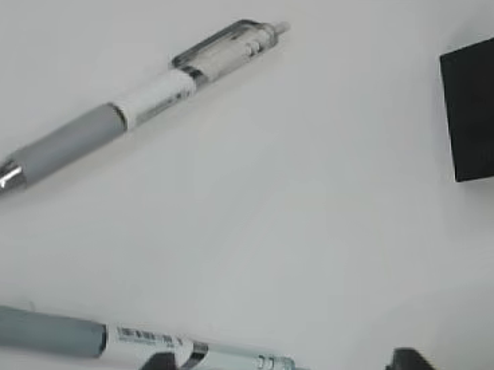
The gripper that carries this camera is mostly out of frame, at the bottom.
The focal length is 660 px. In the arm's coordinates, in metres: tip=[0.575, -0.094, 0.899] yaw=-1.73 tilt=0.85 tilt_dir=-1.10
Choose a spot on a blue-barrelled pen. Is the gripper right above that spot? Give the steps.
Blue-barrelled pen: pixel (104, 335)
Spot straight below the gripper: (28, 324)
Gap right in the picture ≈ 0.023 m
Gap up in the picture ≈ -0.005 m
Picture right, in the arm's axes = (cos(yaw), sin(yaw)) = (cos(-1.73), sin(-1.73)) = (-0.159, -0.987)
Picture up, in the arm's axes = (-sin(yaw), cos(yaw)) = (0.987, -0.159)
Move = gap right * picture right + gap up * picture up = 0.023 * (-0.159, -0.987) + (-0.005) * (0.987, -0.159) = (-0.009, -0.022) m
Goal = tip + move = (0.575, -0.094) + (-0.009, -0.022) = (0.566, -0.116) m
Distance to move = sqrt((-0.009)^2 + (-0.022)^2) = 0.024 m
Lined up (within 0.02 m)? 0.024 >= 0.02, so no
